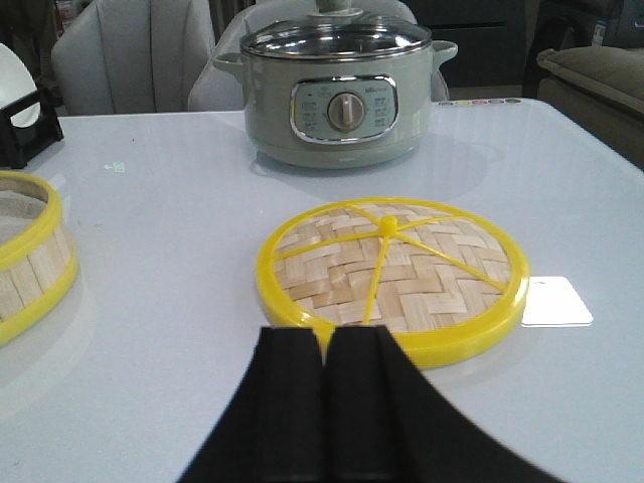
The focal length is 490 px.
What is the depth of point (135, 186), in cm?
60.3
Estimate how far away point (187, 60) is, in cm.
138.9
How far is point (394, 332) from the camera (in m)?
0.329
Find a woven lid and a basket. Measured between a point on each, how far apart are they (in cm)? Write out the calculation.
Woven lid: pixel (424, 269), depth ~ 37.3 cm
Basket: pixel (38, 261), depth ~ 38.4 cm
Gap in the image plane ~ 29.5 cm
Depth gap = 38.4 - 37.3 = 1.1 cm
Total distance = sqrt(gap in the image plane**2 + depth gap**2) = sqrt(29.5**2 + 1.1**2) = 29.5 cm
